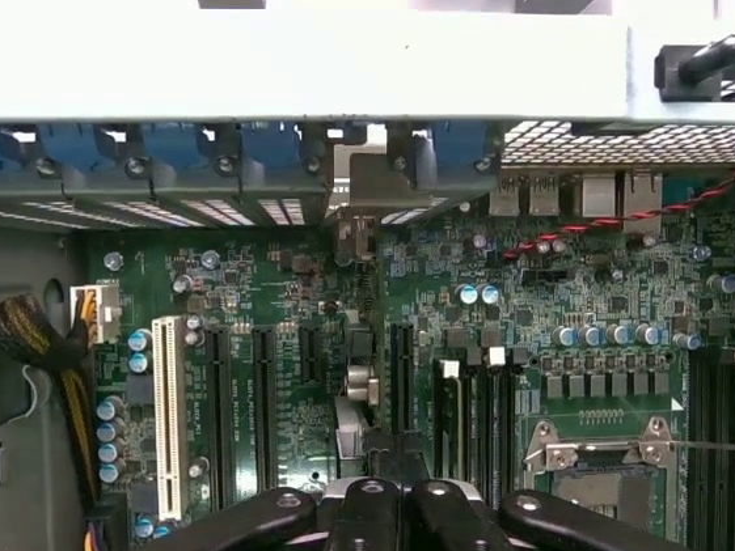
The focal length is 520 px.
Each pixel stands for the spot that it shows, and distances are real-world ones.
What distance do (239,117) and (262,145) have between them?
30 millimetres

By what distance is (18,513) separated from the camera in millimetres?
174

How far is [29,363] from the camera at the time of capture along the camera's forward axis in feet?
0.518

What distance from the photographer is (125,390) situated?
22.1 centimetres

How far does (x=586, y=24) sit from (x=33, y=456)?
0.711 feet

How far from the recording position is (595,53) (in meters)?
0.086

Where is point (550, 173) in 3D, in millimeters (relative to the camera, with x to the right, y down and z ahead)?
(75, -42, 214)

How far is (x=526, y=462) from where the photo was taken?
23.8 cm

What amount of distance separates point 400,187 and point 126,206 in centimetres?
7.4

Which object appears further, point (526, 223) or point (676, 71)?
point (526, 223)

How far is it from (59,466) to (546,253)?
226 mm

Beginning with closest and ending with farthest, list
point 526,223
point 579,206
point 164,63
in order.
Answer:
point 164,63 < point 579,206 < point 526,223

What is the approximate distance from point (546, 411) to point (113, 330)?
196 mm

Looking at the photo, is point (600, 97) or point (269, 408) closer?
point (600, 97)

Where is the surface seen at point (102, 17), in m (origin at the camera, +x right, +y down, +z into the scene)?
(-0.040, -0.039, 0.076)

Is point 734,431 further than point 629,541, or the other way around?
point 734,431

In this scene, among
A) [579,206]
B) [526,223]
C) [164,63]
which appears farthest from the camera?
[526,223]

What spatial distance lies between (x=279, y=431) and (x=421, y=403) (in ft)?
0.213

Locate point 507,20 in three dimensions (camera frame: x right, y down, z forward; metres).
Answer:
(0.022, -0.041, 0.084)

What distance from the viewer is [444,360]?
0.221 meters

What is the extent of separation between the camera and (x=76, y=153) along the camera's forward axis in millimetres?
106

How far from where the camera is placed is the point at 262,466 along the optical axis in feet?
0.743

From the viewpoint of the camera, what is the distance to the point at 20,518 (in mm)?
175
